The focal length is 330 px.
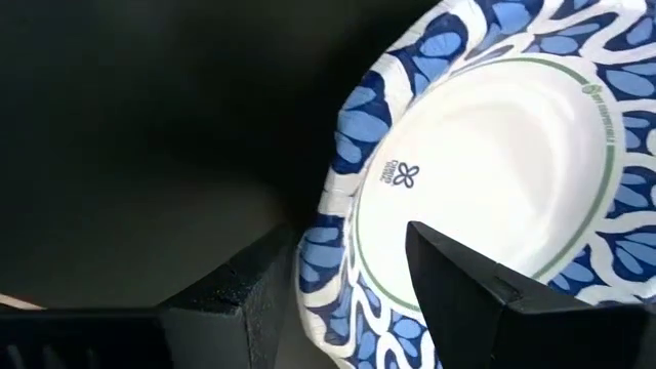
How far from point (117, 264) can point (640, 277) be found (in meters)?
0.232

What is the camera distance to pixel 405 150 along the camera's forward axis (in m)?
0.137

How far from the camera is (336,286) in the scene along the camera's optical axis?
0.101m

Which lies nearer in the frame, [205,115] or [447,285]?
[447,285]

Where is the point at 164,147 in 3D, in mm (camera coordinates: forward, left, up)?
(120, 59, 13)

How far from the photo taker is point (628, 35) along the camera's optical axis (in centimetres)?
12.1

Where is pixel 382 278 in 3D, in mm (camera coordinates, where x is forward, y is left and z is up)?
(154, -26, -43)

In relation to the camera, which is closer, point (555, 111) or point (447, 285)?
point (447, 285)

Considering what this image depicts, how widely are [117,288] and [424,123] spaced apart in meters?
0.144

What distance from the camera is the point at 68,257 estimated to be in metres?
0.128

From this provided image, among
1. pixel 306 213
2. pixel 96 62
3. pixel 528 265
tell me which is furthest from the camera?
pixel 528 265

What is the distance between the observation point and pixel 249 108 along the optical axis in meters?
0.121

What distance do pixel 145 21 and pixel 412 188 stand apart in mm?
116

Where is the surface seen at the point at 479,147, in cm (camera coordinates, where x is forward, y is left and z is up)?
(14.5, -6.7, 1.6)

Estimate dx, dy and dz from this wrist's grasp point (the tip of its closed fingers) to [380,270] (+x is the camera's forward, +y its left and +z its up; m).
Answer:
(0.043, -0.014, -0.021)

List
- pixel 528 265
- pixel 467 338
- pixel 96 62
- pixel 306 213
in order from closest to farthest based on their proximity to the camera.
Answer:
pixel 467 338, pixel 96 62, pixel 306 213, pixel 528 265

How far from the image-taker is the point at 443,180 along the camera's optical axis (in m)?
0.148

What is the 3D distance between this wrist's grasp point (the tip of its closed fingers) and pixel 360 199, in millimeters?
31

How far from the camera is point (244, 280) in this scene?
0.220 ft

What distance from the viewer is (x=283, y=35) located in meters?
0.114

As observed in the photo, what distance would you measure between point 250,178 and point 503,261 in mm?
137

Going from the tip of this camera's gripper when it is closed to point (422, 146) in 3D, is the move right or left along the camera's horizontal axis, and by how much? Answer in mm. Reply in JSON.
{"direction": "right", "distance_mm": 29}

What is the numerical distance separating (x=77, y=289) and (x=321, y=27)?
14.0cm

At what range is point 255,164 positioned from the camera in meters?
0.129

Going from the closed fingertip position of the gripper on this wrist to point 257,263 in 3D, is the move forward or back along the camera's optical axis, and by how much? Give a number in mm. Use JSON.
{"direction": "back", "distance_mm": 35}

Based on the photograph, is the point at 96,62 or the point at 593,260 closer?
the point at 96,62
